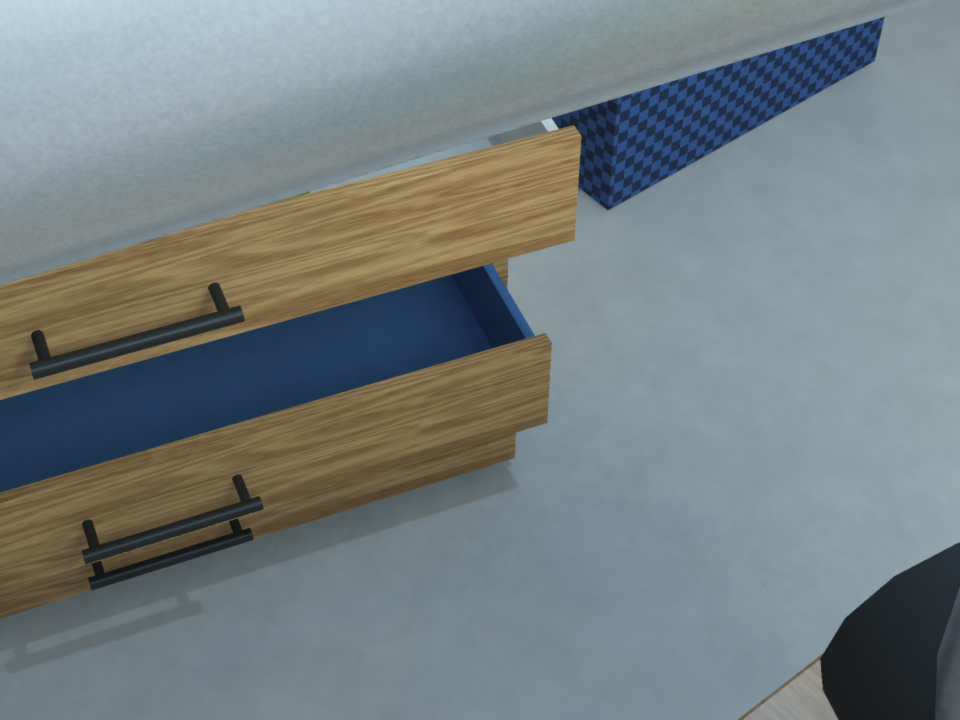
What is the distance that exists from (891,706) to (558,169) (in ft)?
2.203

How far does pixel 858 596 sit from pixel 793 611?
0.195 ft

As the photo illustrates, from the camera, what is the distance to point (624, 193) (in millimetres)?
1739

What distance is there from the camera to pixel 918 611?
1.660 feet

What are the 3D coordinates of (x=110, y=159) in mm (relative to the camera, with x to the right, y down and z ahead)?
(-46, -25, 206)

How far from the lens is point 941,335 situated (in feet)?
5.324

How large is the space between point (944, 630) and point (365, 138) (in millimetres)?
339

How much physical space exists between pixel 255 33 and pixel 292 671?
3.939ft

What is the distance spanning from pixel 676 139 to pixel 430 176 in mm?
705

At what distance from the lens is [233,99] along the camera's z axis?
0.205m

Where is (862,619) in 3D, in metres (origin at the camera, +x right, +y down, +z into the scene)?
(0.120, 0.081, 0.520)

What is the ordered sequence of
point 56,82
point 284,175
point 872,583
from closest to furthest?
point 56,82, point 284,175, point 872,583

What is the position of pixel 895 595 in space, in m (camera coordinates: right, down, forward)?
(0.128, 0.073, 0.513)

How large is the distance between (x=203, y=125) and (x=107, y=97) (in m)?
0.012

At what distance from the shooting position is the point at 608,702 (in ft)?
4.396

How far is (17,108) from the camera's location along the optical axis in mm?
199

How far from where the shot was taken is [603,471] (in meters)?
1.503

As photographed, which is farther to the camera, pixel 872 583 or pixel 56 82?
pixel 872 583

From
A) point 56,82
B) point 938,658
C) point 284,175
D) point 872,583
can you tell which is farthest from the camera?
point 872,583

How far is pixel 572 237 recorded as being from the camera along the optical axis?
1183mm

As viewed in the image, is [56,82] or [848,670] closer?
[56,82]

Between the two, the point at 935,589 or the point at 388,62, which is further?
the point at 935,589

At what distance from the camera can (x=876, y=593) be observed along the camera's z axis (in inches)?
20.42
